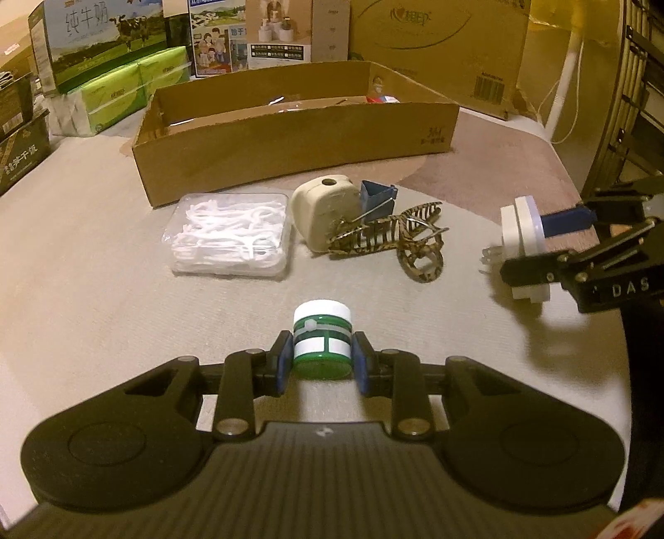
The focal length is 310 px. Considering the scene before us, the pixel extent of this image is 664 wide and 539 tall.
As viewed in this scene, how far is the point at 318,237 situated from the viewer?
207 millimetres

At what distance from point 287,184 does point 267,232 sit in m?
0.093

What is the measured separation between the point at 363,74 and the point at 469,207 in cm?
31.1

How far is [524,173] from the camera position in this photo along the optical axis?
0.328 m

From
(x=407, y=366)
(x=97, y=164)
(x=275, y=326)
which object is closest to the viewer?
(x=407, y=366)

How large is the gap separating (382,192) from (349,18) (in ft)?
1.511

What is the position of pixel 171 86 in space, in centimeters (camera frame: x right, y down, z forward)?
(-21.0, -24.3, 33.8)

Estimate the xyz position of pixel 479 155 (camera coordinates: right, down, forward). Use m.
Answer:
(0.201, -0.140, 0.348)

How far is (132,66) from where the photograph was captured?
0.399 m

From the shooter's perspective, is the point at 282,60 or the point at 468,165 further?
the point at 282,60

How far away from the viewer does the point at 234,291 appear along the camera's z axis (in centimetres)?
19.5

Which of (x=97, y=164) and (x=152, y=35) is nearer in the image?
(x=97, y=164)

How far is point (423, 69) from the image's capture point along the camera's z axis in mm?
461

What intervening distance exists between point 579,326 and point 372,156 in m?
0.255

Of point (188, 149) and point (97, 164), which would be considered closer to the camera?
point (188, 149)

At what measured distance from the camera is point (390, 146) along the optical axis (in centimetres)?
30.4

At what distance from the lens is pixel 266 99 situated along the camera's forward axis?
412 millimetres

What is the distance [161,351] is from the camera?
162 millimetres

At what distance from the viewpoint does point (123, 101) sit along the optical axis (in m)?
0.413

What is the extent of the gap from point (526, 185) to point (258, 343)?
0.344 m

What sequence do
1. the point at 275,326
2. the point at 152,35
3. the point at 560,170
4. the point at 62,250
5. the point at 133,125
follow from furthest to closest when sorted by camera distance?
the point at 152,35
the point at 133,125
the point at 560,170
the point at 62,250
the point at 275,326

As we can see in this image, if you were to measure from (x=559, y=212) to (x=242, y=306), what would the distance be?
24.0cm

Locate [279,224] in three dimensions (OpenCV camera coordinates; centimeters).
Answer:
(-3.0, -2.6, 20.5)
